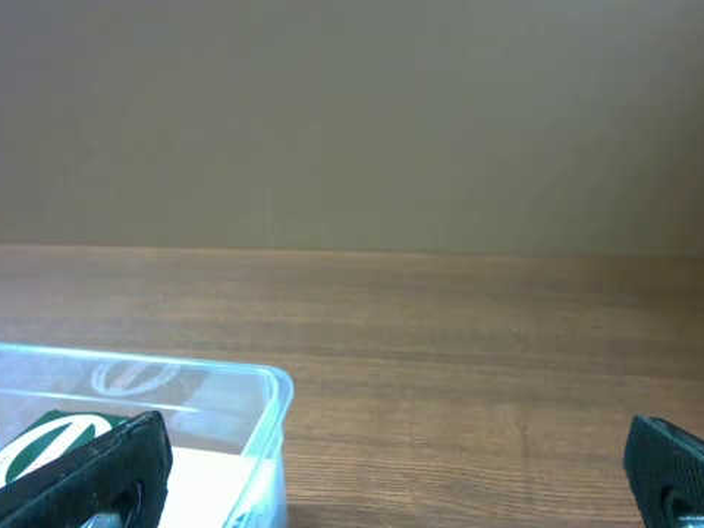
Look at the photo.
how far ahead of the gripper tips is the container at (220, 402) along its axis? 13.7cm or so.
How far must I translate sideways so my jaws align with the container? For the container: 10.8cm to the left.
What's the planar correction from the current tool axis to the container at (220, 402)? It's 10.8cm to the left and 11.1cm down.
